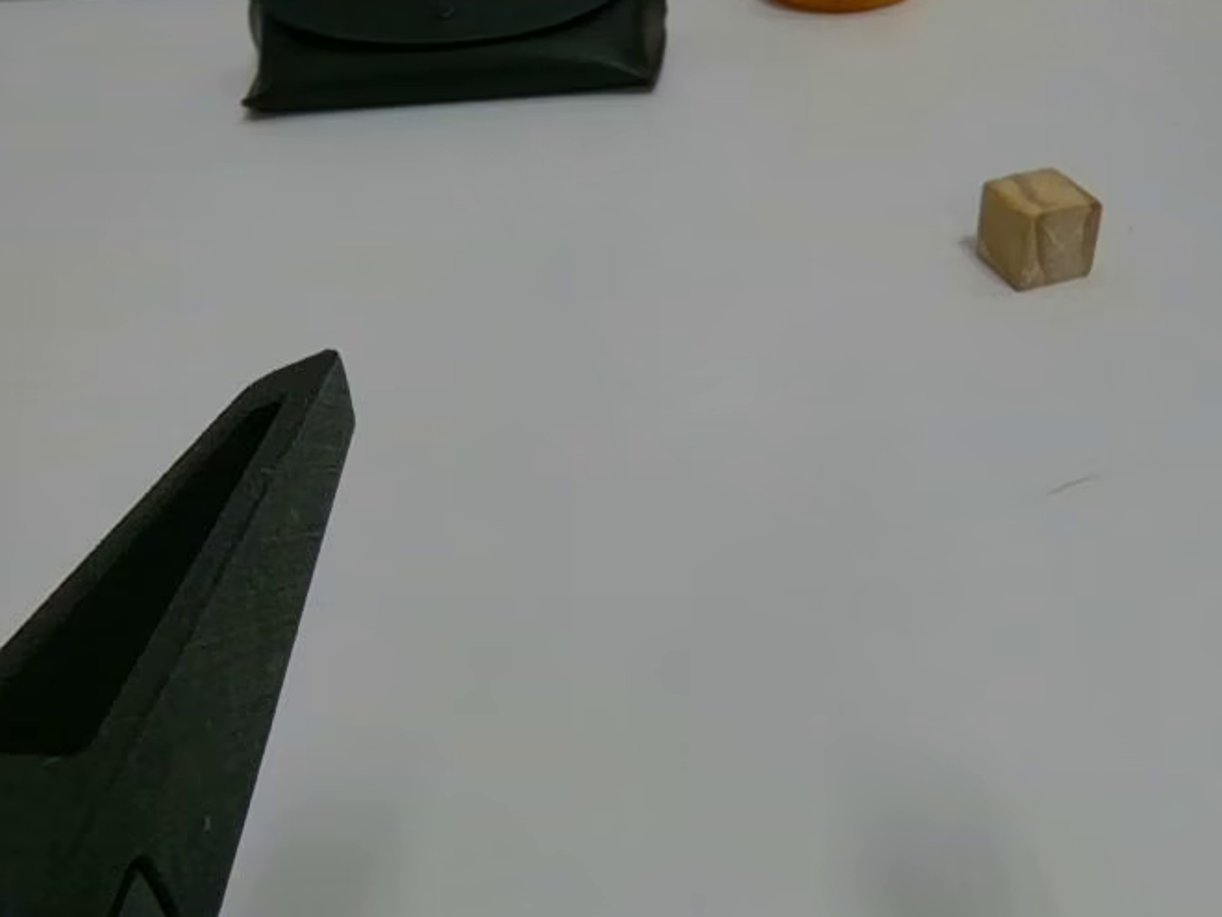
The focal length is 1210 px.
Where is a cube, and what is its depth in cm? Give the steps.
Location: (1041, 226)
Endpoints: (976, 229), (1098, 229)
Span in the image = 1098 - 976 = 122 px
True span ≈ 3.5 cm
Depth = focal length * true span / span in the image = 1210 * 3.5 / 122 = 34.7 cm
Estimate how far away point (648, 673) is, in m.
0.243
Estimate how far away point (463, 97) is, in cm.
48.2
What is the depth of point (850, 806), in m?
0.216
